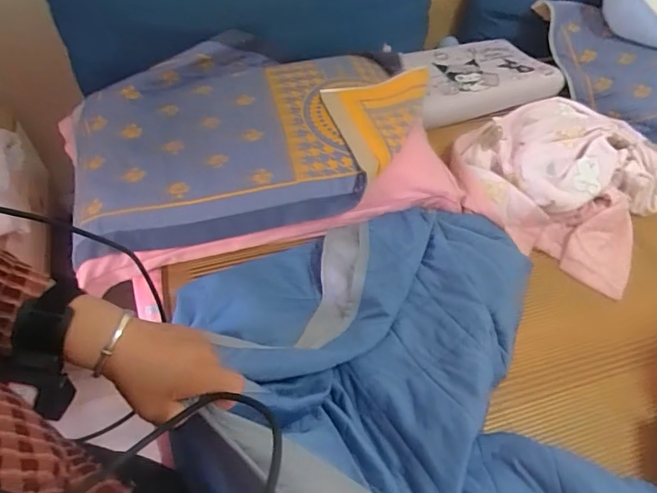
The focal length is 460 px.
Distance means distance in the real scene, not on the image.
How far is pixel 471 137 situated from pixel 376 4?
42.3 cm

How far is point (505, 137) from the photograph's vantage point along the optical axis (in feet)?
3.091

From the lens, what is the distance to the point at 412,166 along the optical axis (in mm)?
837

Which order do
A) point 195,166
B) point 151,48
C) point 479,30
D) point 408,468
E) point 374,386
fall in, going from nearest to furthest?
point 408,468
point 374,386
point 195,166
point 151,48
point 479,30

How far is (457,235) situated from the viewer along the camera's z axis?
32.73 inches

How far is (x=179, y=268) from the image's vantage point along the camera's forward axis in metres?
0.800

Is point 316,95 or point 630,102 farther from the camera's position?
point 630,102

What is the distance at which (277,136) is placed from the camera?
842 millimetres

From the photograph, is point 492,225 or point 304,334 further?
point 492,225

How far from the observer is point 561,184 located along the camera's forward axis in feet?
2.829

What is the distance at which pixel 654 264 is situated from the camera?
0.872m

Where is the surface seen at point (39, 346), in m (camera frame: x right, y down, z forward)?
(-0.227, 0.078, 0.365)

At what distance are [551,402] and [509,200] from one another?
36.4 cm

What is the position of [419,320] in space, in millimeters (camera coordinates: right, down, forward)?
(145, 117, 738)

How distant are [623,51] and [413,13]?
0.500 metres

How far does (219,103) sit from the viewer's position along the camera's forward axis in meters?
0.892

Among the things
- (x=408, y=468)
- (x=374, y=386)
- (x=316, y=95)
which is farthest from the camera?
(x=316, y=95)

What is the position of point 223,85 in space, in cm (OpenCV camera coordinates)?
(-20.7, -31.7, 91.6)

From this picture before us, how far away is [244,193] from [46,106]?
68.0 cm

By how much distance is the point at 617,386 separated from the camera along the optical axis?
2.394ft

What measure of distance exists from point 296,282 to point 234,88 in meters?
0.418

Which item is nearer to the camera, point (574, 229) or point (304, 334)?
point (304, 334)

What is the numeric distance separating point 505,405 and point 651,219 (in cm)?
52.4
